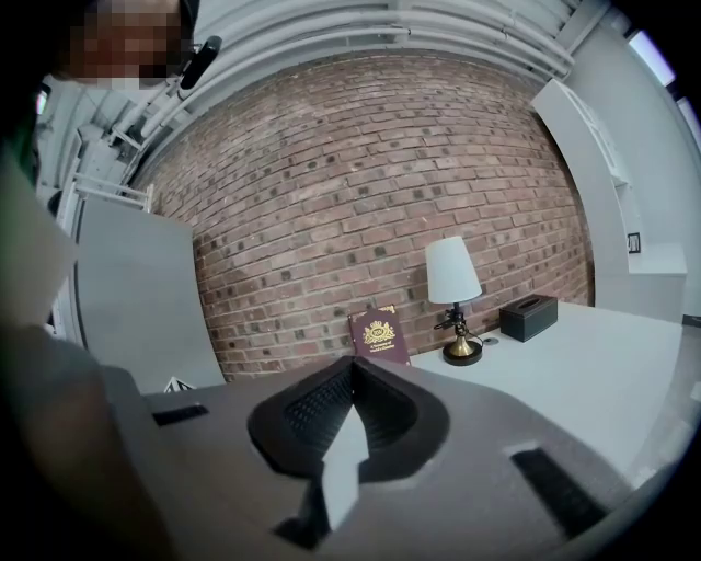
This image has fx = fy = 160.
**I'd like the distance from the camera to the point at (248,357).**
0.621 m

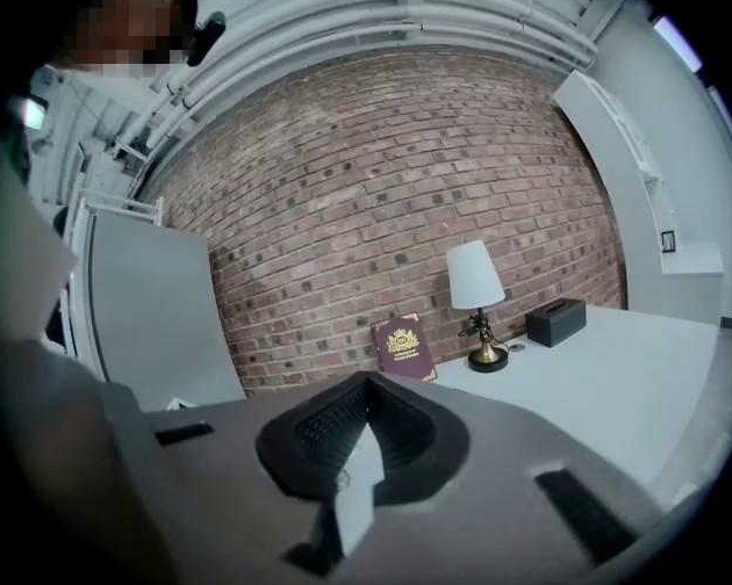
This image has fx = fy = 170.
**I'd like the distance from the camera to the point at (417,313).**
0.598 m

